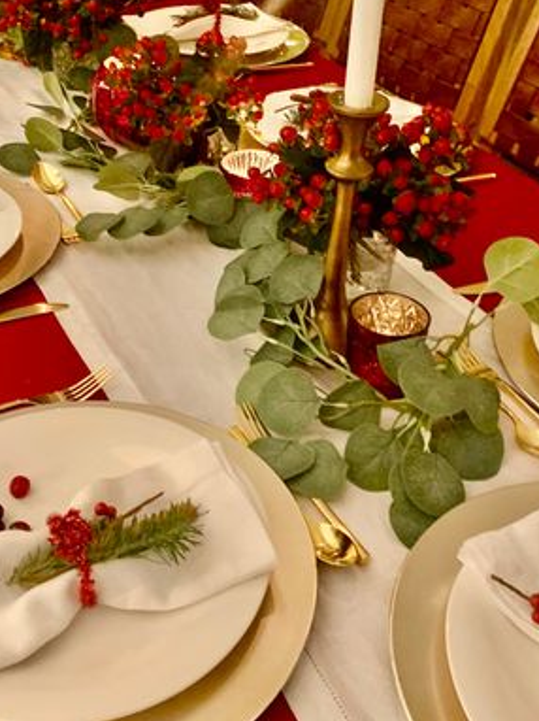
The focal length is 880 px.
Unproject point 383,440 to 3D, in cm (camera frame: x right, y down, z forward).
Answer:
(8, 6, 67)

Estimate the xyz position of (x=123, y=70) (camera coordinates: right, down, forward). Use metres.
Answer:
(-0.17, -0.34, 1.01)

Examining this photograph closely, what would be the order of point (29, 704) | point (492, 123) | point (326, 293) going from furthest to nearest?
point (492, 123)
point (326, 293)
point (29, 704)

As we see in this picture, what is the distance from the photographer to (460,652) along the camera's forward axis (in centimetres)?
50

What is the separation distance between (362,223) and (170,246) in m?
0.27

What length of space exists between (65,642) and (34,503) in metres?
0.12

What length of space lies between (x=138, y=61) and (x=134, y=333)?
0.37 meters

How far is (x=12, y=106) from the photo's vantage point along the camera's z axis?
124 cm

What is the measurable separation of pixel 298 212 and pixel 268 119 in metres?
0.37

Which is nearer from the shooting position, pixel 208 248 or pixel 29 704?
pixel 29 704

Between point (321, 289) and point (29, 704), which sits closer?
point (29, 704)

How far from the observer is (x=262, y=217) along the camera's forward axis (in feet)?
2.62

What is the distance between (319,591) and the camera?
59 cm

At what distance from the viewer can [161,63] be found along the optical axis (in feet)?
3.27

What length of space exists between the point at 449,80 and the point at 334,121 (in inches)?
32.6

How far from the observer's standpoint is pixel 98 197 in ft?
3.36

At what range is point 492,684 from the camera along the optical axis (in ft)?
1.62

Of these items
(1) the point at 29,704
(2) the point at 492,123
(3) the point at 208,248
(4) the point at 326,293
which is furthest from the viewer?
(2) the point at 492,123

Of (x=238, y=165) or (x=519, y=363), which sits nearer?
(x=519, y=363)

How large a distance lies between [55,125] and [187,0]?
2.26 ft

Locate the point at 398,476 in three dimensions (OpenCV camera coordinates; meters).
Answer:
(0.09, 0.08, 0.64)

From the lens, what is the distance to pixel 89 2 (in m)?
1.18

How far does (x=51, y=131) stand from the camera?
105cm
